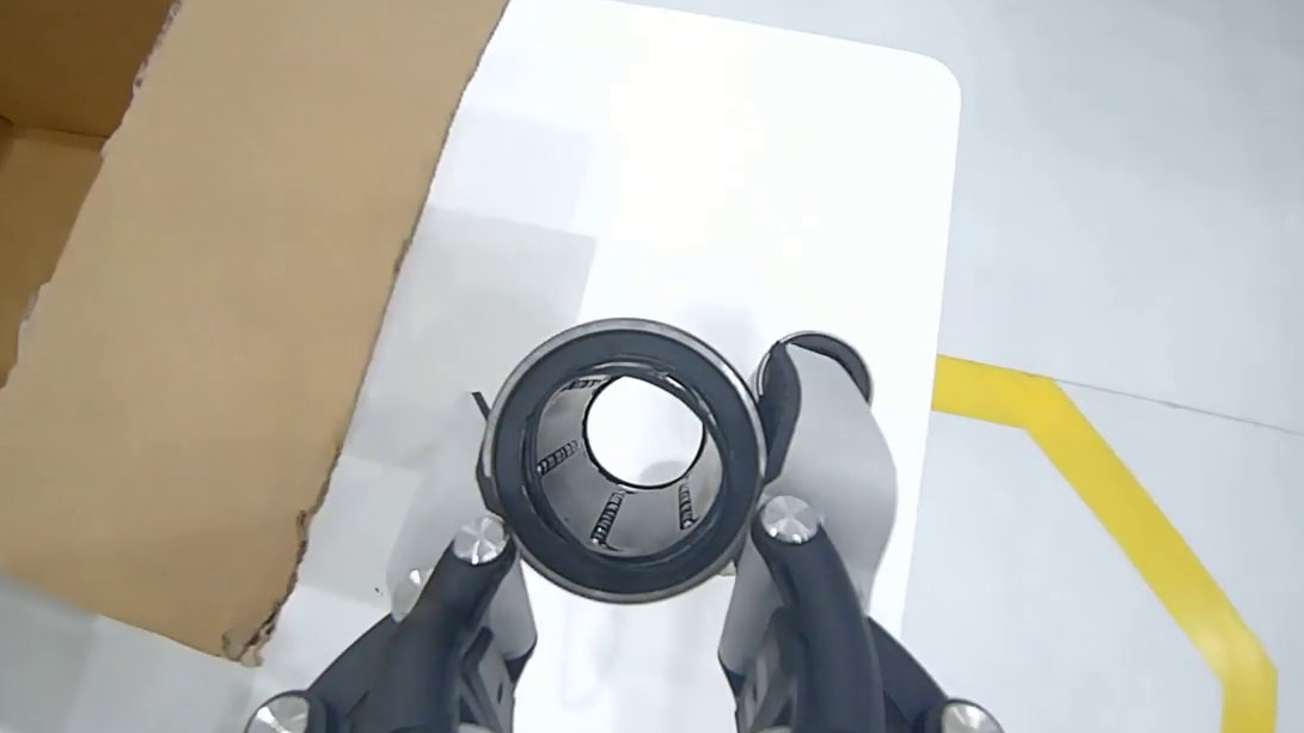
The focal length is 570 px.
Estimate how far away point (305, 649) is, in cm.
29.4
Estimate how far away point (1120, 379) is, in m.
0.914
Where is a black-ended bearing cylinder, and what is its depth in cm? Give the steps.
Location: (612, 539)
Edges: (578, 593), (667, 325)
Span in the image = √((667 - 578)² + (593 - 325)²) = 282 px
Actual span ≈ 5.0 cm
Distance = focal length × actual span / span in the image = 570 × 5.0 / 282 = 10.1 cm
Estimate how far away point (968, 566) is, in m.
0.844
